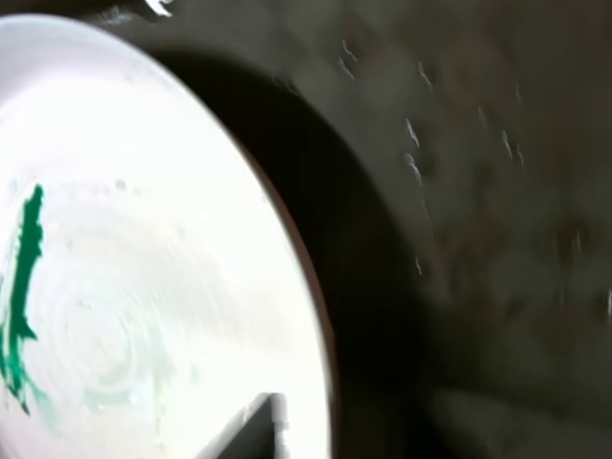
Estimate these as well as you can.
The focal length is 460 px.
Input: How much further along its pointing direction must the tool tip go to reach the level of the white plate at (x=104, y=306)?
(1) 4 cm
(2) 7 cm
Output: (1)
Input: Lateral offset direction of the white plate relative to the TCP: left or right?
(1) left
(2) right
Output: (1)
